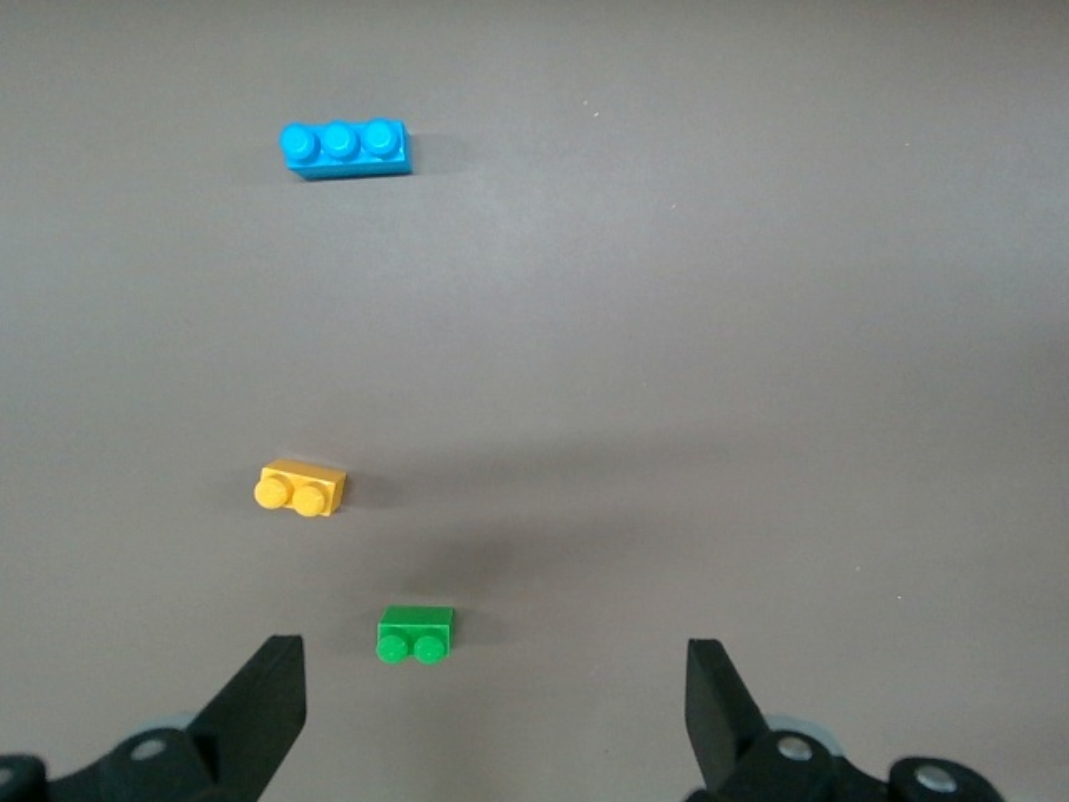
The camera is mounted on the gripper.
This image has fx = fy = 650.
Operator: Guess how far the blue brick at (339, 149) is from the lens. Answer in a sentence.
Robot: It's roughly 50.2 cm from the lens.
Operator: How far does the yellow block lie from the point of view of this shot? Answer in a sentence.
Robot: That's 53.7 cm.
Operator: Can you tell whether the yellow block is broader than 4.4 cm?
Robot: Yes.
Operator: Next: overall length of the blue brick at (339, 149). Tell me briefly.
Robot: Somewhere around 9.7 cm.
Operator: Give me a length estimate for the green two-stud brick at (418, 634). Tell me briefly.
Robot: Around 6.4 cm, longest side.
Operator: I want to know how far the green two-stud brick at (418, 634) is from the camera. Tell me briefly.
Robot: Approximately 56.9 cm.
